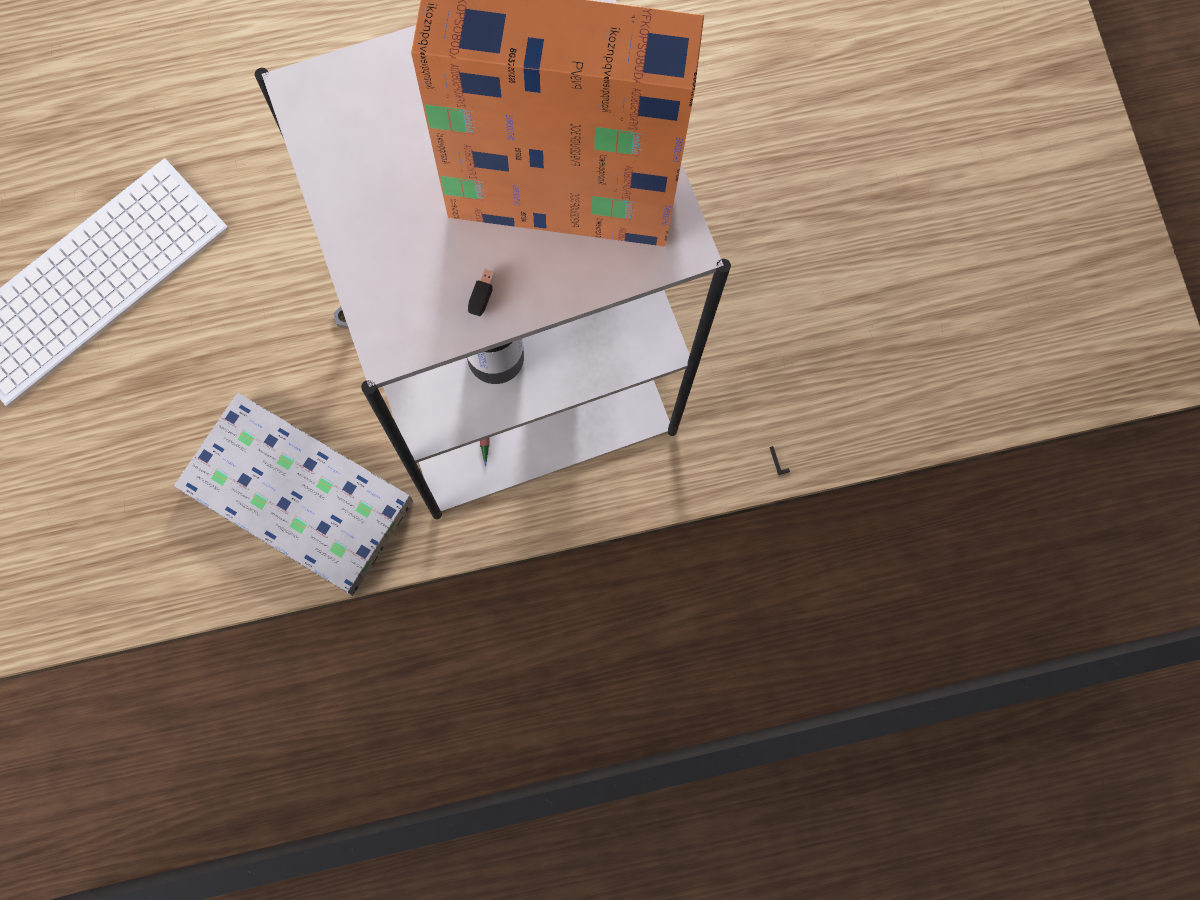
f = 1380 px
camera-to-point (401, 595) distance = 2.3 m
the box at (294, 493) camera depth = 1.7 m
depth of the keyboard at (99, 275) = 1.8 m
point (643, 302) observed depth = 1.5 m
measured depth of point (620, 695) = 2.3 m
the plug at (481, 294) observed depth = 1.1 m
